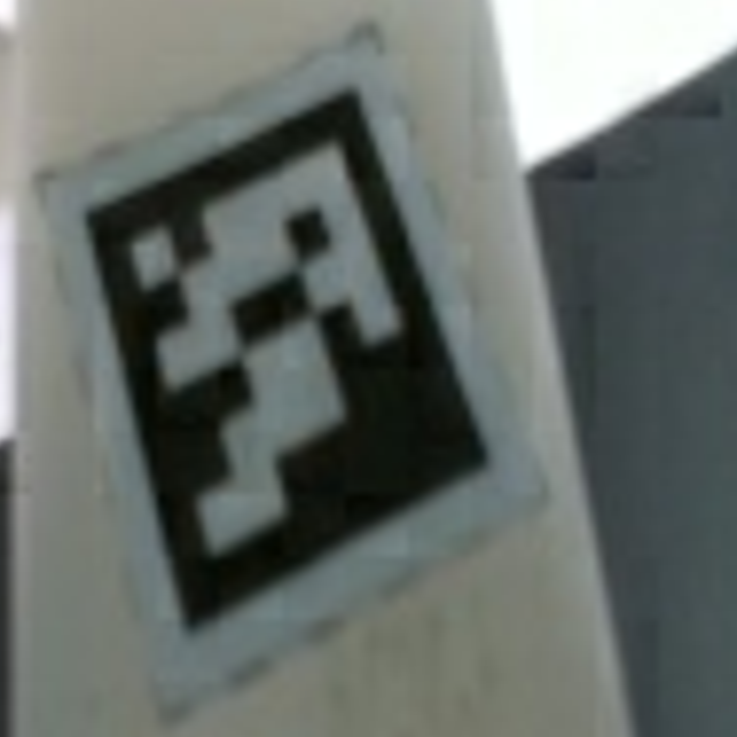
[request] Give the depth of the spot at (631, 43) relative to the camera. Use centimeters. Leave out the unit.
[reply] 16.1
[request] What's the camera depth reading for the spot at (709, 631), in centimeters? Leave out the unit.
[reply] 27.9
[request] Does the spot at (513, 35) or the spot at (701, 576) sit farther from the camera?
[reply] spot at (701, 576)
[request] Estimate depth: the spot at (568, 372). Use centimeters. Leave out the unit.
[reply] 23.1
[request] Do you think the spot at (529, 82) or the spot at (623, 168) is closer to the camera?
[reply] spot at (529, 82)
